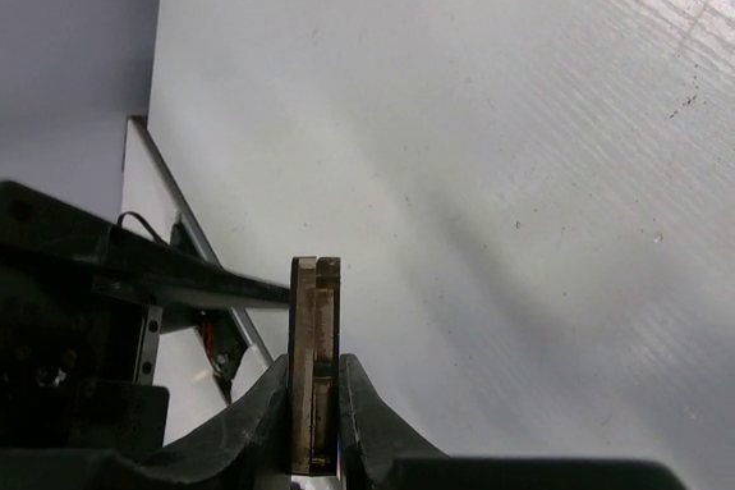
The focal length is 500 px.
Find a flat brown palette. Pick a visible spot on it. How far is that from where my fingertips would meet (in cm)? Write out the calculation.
Where the fingertips would meet: pixel (317, 365), depth ≈ 14.9 cm
Flat brown palette: pixel (315, 306), depth ≈ 13.0 cm
Forward = object depth - fingertip depth = 13.0 - 14.9 = -1.9 cm
Right of the fingertips ≈ 0.0 cm
Down from the fingertips ≈ -1.8 cm
Distance = √(forward² + right² + down²) = √((-1.9)² + 0.0² + (-1.8)²) = 2.6 cm
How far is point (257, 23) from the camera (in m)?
0.399
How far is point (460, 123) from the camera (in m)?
0.262
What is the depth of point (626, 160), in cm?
20.1
